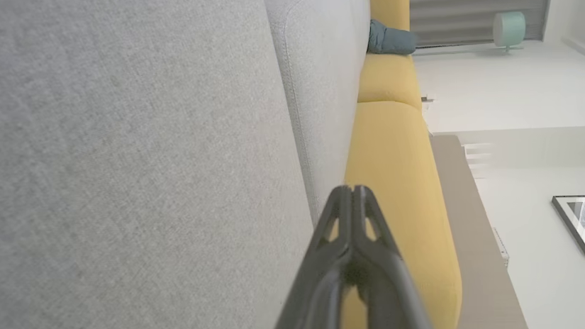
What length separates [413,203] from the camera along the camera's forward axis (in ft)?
3.319

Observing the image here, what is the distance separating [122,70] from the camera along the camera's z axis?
0.592ft

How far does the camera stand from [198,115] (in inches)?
9.38

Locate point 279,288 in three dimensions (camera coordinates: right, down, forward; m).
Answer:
(-0.012, 0.126, 0.357)

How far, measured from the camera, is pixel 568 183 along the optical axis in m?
1.821

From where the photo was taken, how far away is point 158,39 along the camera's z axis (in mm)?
207

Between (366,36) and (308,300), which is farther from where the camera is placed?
(366,36)

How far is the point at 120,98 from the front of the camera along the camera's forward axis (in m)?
0.179

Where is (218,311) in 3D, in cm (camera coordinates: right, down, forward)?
(-5.1, 10.3, 25.1)

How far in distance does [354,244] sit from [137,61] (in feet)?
0.530

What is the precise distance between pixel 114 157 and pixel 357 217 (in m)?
0.133

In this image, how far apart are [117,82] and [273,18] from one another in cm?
46.9

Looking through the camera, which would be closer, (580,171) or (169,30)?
(169,30)

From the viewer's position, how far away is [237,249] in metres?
0.280

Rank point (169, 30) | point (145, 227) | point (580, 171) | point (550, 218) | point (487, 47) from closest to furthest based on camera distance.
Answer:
point (145, 227) < point (169, 30) < point (550, 218) < point (580, 171) < point (487, 47)

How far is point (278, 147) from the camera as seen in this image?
0.389 metres

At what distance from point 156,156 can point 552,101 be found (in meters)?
2.666

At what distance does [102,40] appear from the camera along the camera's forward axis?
0.561ft

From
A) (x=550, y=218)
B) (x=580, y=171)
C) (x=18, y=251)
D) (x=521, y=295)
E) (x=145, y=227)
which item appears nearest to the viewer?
(x=18, y=251)

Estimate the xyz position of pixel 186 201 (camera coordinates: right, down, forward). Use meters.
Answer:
(-0.064, 0.022, 0.224)

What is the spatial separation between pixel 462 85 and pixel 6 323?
2904mm

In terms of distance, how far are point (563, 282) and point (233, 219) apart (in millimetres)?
1673

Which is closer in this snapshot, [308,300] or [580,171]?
[308,300]
